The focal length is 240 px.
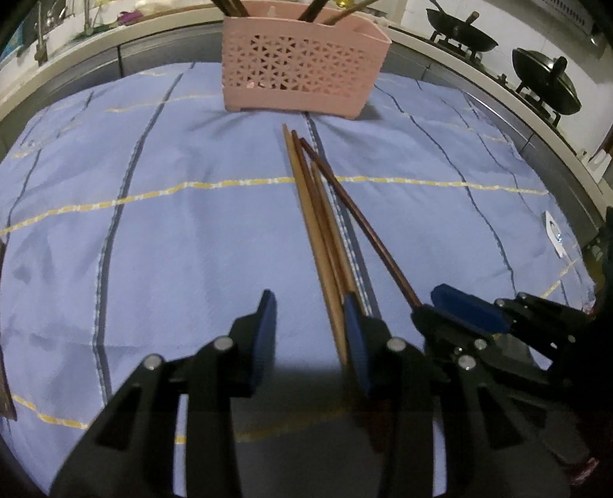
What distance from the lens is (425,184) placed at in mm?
205

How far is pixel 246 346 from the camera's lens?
0.268ft

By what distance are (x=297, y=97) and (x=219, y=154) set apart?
0.346ft

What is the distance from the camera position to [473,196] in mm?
216

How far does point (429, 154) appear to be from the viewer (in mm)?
233

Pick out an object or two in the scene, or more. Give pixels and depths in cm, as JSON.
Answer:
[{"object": "blue striped tablecloth", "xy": [167, 238], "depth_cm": 12.9}, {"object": "pink perforated utensil basket", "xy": [305, 72], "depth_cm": 18.4}]

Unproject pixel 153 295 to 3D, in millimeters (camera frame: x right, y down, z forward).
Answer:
(-84, 26, 112)

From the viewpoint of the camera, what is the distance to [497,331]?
10.8 cm

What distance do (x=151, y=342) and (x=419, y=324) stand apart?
0.152 meters

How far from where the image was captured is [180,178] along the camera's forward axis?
15.3cm

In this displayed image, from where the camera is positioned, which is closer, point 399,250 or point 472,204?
point 399,250

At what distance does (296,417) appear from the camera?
9.9cm

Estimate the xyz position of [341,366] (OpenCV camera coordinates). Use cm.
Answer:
(1.9, 6.3, 11.7)

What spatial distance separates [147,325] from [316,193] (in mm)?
138

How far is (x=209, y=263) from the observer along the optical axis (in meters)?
0.129

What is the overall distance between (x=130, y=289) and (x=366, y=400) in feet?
0.475

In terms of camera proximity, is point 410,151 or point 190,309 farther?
point 410,151

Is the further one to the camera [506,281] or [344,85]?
[344,85]
